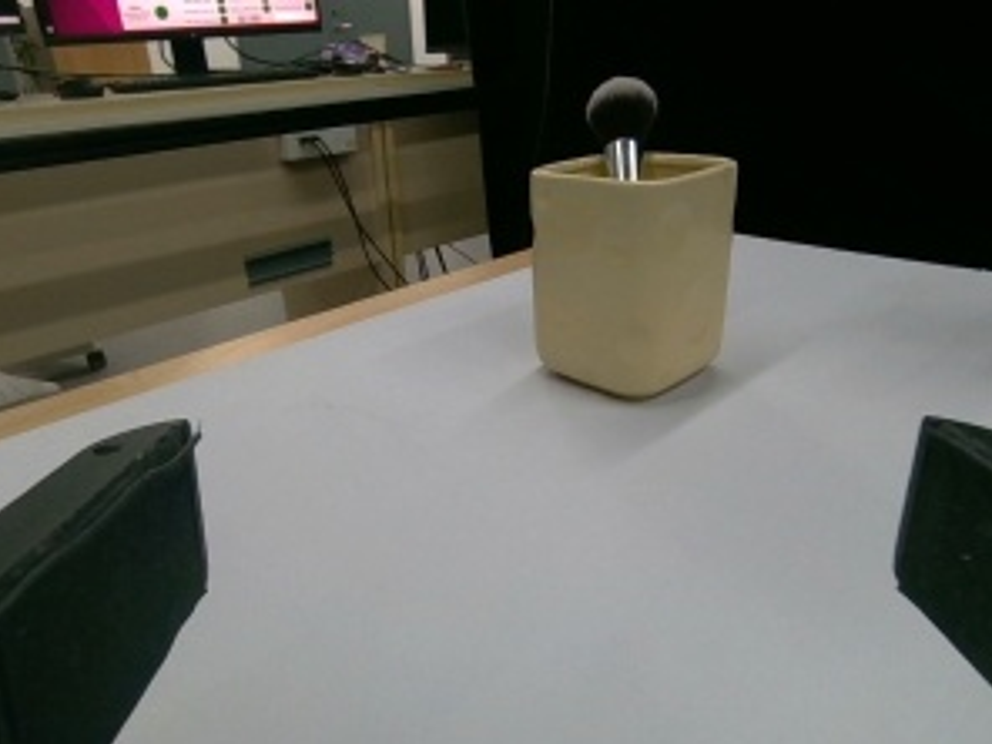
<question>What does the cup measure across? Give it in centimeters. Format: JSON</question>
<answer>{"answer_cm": 9.4}</answer>
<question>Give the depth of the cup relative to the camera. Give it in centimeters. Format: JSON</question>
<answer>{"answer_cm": 32.9}</answer>
